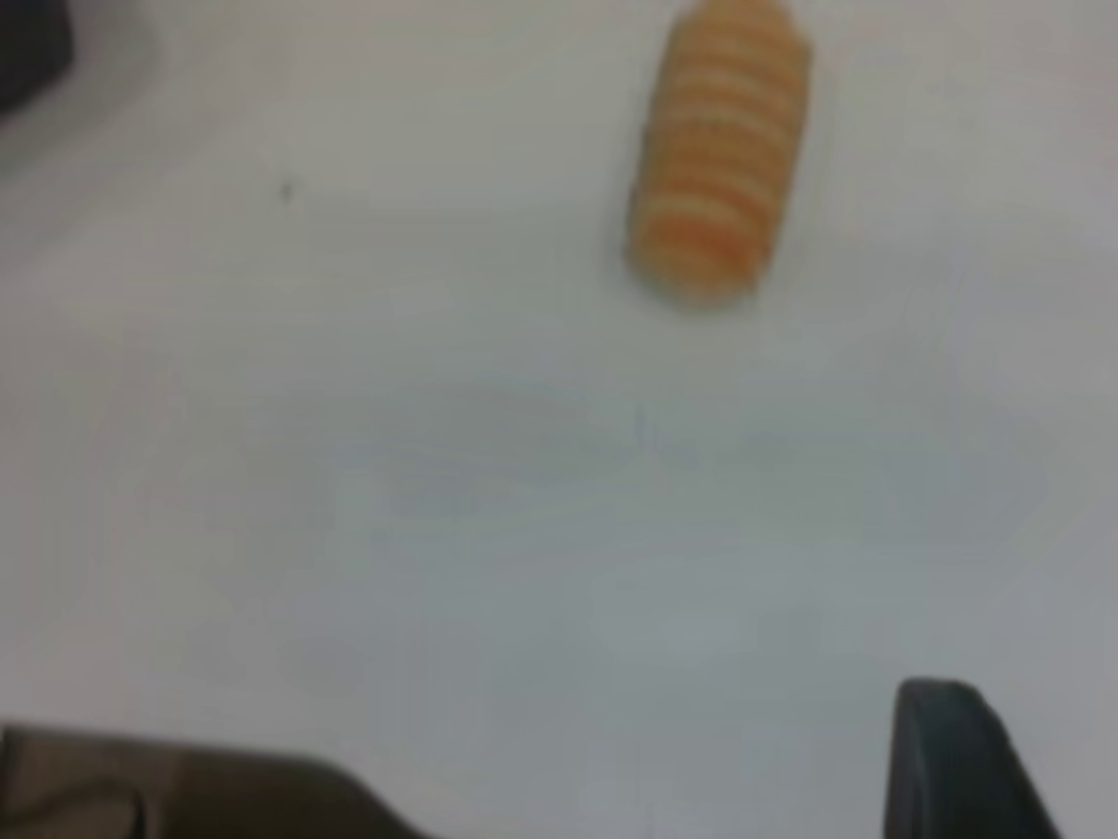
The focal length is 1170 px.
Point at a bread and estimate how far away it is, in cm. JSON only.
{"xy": [729, 105], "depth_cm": 46.9}
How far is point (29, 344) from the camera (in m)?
0.492
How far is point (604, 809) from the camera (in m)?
0.406
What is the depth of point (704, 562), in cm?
43.8
